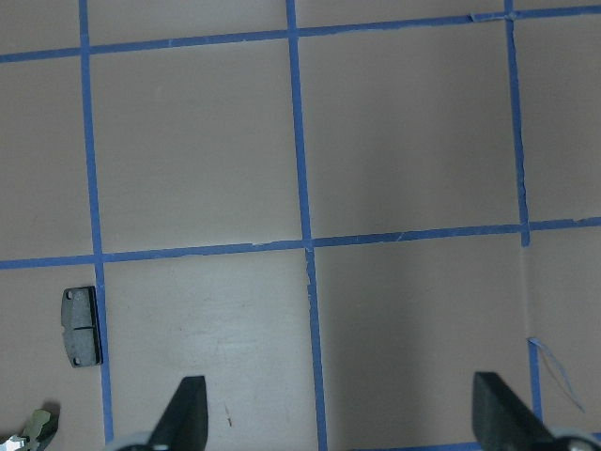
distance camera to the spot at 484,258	49 centimetres.
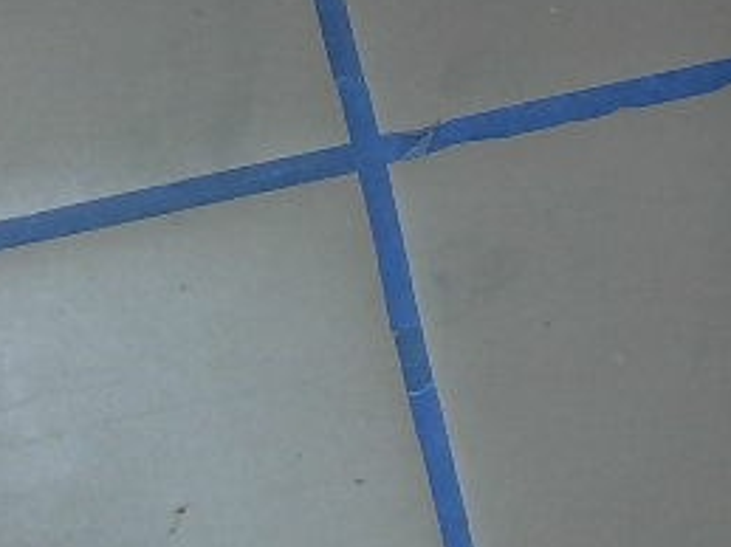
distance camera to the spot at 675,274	44 centimetres.
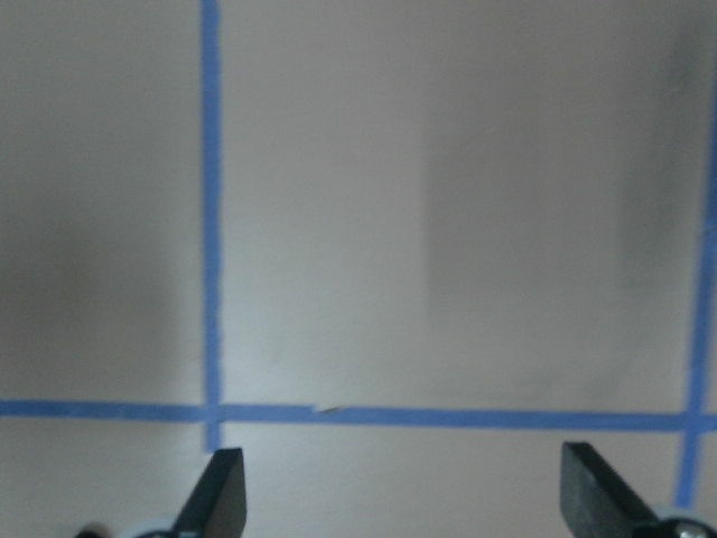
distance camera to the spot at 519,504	27 centimetres.
